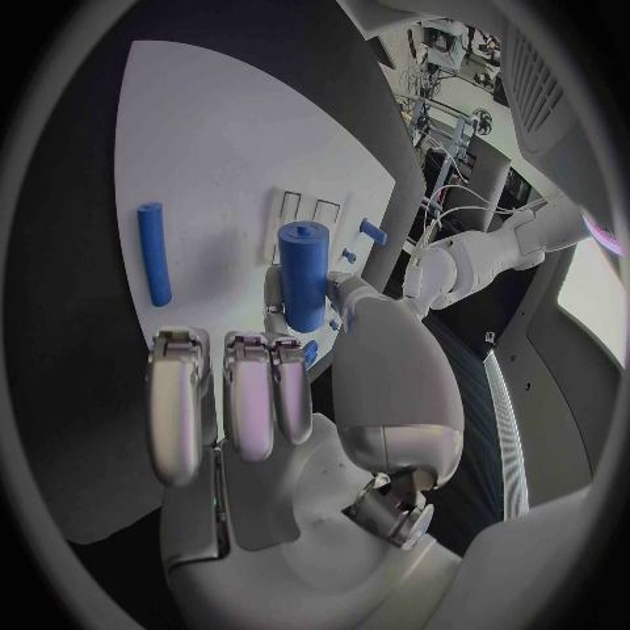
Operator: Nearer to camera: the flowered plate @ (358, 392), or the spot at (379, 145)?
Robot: I can't tell, because I don't see any flowered plate.
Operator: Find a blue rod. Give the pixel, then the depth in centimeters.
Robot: (156, 253), 7.4 centimeters
